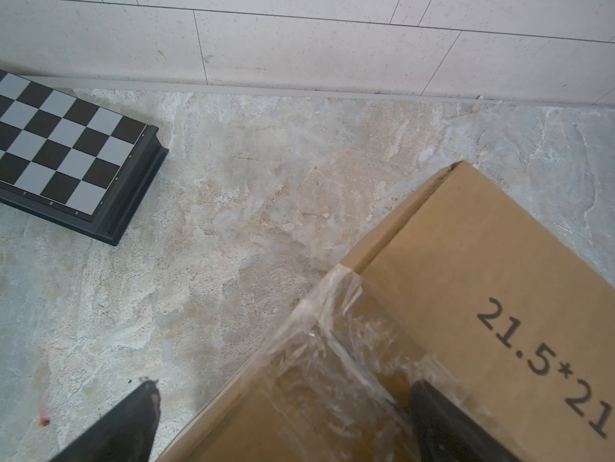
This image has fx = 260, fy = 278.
1. Along the viewing direction, how far away is point x=476, y=370 in centimetres? Reply in plain English.
Estimated at 9.7 cm.
2. Check: point x=329, y=32 nearer than 62 cm to camera? True or false?
true
3. What distance is point x=206, y=367 from the camera at in centimetres? Reply in plain English.
Roughly 23.8 cm from the viewpoint.
4. Nearer to camera: point x=256, y=340, or point x=421, y=336? Reply in plain English.
Point x=421, y=336, by the look of it.
5. Estimate, in the real 3D scene, the distance from point x=27, y=87 to point x=266, y=144. (in centimetres) Reply in plain English.
26.7 cm or so.
6. Is point x=266, y=144 nearer than 20 cm to the camera or not? True or false?
false
7. Where along the depth axis is point x=27, y=87, counting from the camera in centimetres? Reply in plain English.
Point x=27, y=87 sits about 26.2 cm away.
